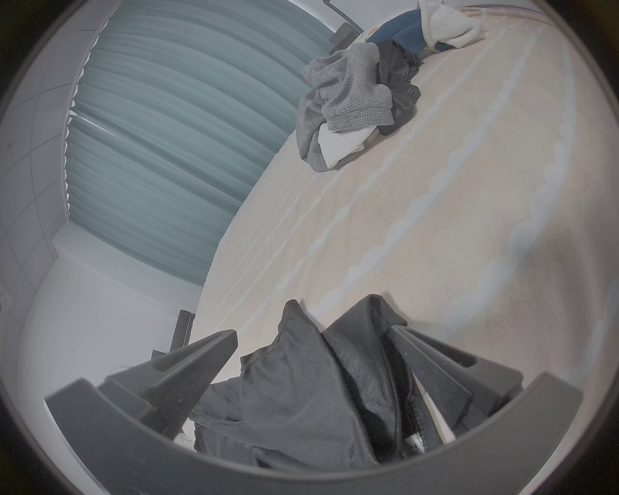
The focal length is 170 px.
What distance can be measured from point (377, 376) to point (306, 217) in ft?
0.75

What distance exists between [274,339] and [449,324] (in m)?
0.19

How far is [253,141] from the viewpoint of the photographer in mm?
1172

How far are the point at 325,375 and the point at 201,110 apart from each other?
64.37 inches

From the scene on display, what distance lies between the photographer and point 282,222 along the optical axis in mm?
344

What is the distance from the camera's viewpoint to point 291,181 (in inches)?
17.03

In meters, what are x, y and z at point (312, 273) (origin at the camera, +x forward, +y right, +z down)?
(0.198, 0.004, 0.031)

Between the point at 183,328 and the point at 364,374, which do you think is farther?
the point at 183,328

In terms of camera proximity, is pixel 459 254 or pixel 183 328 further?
pixel 183 328

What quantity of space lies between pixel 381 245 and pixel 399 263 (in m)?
0.03

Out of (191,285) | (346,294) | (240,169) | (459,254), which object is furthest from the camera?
(191,285)

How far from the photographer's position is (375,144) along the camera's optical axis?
205mm

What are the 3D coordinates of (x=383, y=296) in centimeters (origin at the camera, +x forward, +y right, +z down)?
(11.8, 5.7, 3.7)

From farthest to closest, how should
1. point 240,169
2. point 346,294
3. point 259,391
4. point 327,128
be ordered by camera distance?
1. point 240,169
2. point 327,128
3. point 259,391
4. point 346,294

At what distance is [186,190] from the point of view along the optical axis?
1.32 m

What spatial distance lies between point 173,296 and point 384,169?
8.899 feet

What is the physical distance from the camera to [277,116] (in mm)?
1075

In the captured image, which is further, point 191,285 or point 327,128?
point 191,285

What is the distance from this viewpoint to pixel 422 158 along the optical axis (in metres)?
0.13

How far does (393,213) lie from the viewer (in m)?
0.14

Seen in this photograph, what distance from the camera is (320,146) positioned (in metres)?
0.25

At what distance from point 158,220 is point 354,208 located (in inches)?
84.78

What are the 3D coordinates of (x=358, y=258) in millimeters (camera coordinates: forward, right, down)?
(154, 46, 10)
